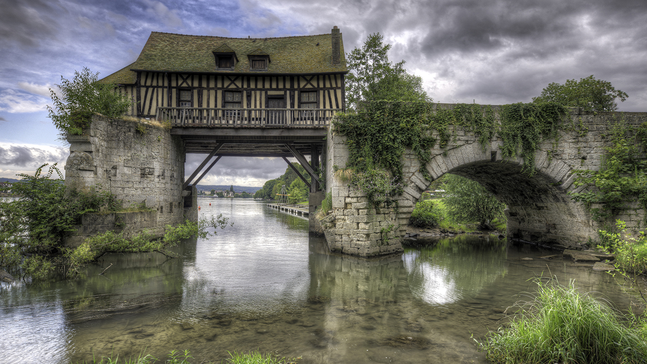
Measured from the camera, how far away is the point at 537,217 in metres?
10.9

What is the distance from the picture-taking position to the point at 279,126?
36.8 ft

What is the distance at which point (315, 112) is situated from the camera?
12.0 metres

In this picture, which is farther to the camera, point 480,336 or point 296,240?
point 296,240

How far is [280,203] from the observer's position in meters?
46.9

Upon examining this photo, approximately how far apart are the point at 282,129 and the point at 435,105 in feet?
18.2

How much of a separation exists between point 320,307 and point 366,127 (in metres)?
5.49

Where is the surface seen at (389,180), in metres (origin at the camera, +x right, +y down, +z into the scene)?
(1.89, -0.05, 8.45)

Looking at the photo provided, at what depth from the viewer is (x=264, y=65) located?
1270 cm

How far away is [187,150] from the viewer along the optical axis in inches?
584

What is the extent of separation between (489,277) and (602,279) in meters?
2.23

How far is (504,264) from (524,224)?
15.5ft

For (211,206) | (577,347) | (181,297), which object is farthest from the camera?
(211,206)

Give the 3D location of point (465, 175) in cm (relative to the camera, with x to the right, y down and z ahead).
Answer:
(560, -26, 1165)

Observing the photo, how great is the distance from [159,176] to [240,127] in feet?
10.9

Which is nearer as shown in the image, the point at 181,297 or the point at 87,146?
the point at 181,297

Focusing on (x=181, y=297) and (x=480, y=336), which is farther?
(x=181, y=297)

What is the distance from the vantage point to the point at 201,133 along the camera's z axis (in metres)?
11.2

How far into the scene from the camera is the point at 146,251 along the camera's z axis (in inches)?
338

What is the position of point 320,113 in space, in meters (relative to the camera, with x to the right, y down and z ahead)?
(-0.12, -2.79, 12.06)

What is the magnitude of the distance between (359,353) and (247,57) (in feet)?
41.1

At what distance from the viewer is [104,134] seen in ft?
30.0

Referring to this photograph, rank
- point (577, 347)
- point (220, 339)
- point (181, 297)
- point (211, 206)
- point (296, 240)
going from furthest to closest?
point (211, 206) > point (296, 240) > point (181, 297) > point (220, 339) > point (577, 347)
